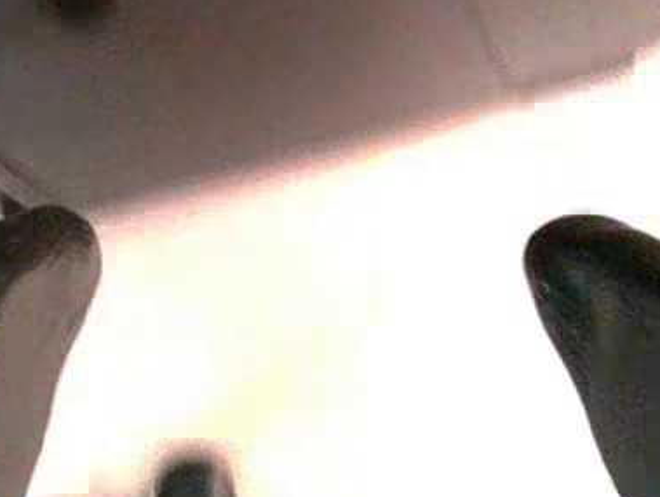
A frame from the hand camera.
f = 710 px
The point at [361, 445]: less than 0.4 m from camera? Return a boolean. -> False
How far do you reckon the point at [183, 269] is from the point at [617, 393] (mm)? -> It's about 574 mm.
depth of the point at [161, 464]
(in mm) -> Around 604 mm.
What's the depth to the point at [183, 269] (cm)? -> Somewhere near 63.9 cm.
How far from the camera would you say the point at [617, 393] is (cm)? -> Around 9.0 cm.
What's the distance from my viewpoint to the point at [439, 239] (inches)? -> The depth is 26.6 in.
